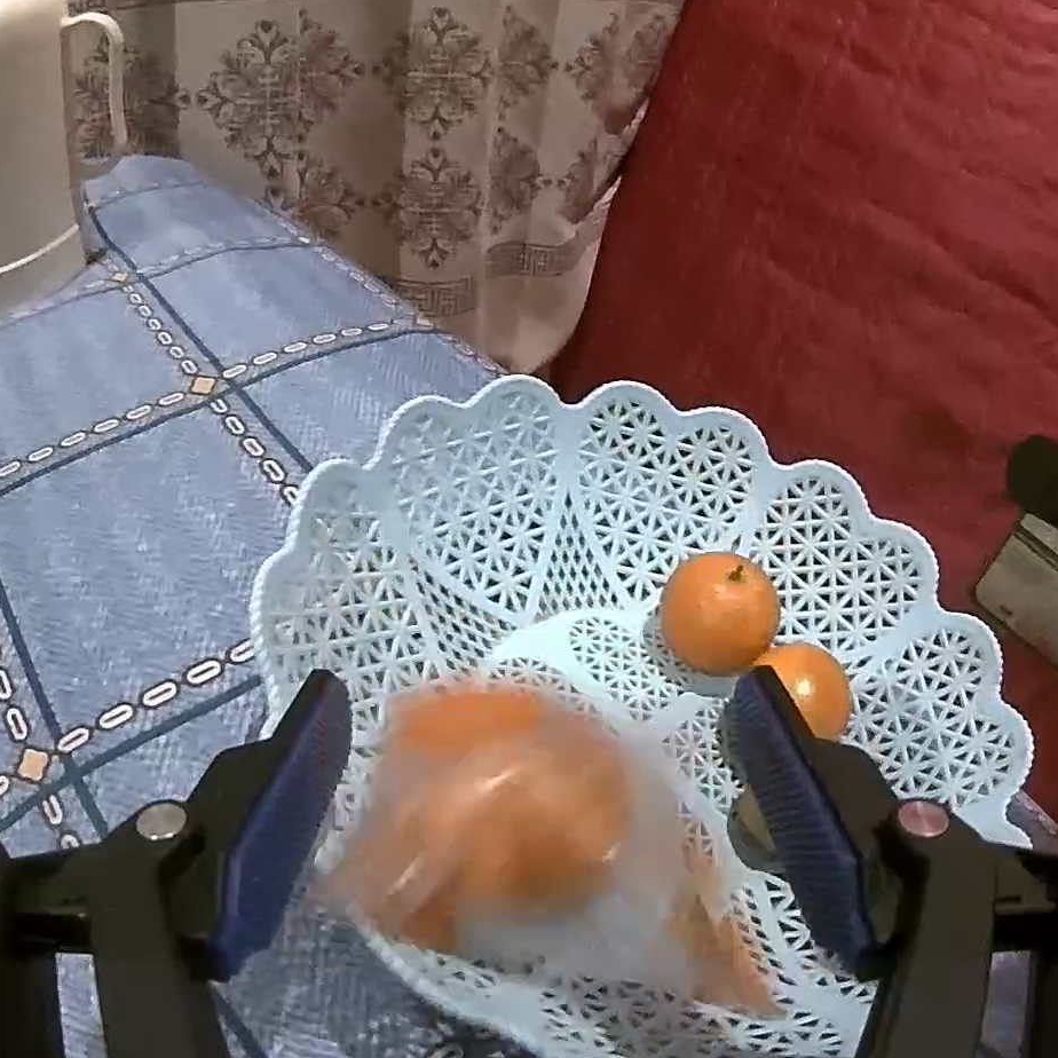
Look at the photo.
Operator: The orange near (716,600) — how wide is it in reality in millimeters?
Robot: 37
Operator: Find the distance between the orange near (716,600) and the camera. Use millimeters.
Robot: 210
